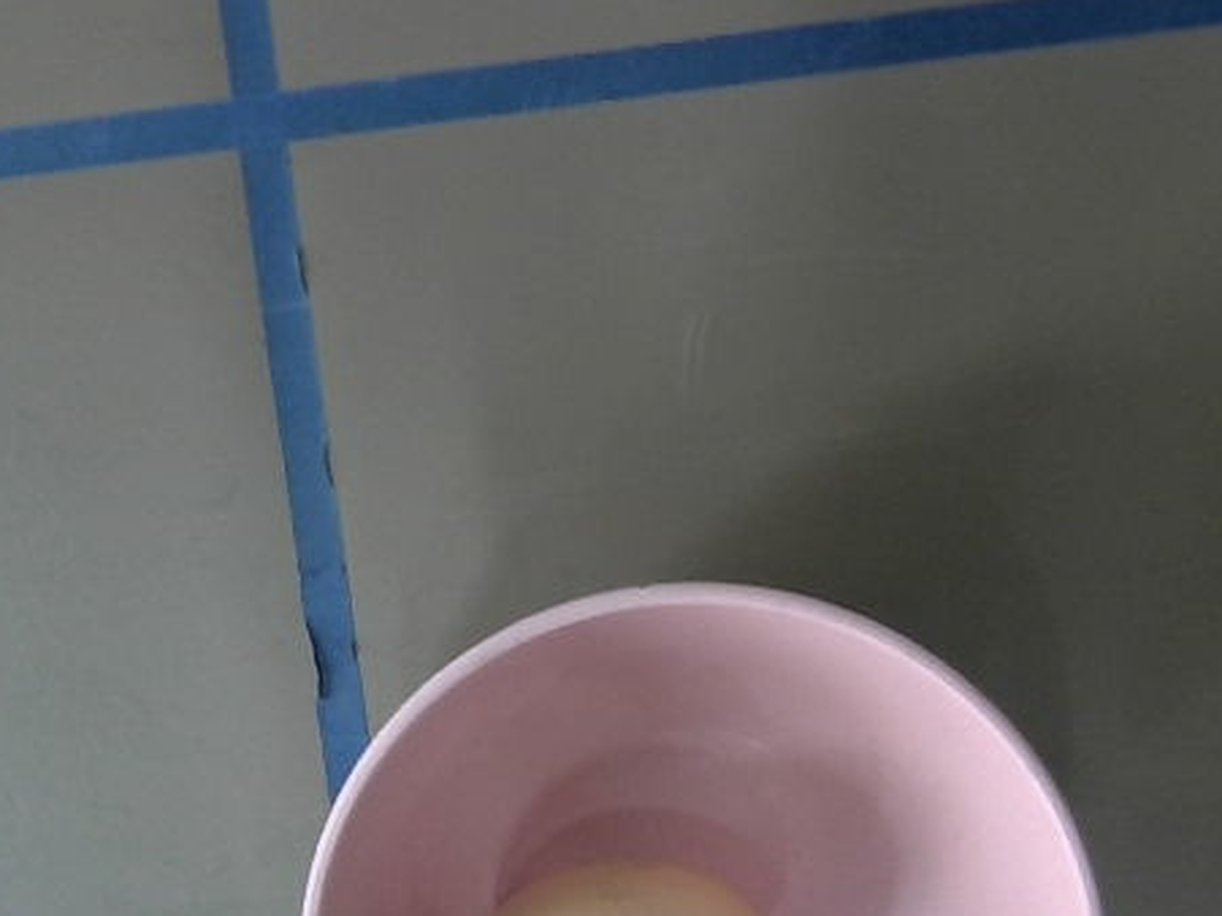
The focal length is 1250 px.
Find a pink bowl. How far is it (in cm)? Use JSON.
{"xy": [741, 733], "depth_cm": 25.2}
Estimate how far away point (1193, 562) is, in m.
0.253
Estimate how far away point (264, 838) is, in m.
0.268
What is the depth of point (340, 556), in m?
0.260
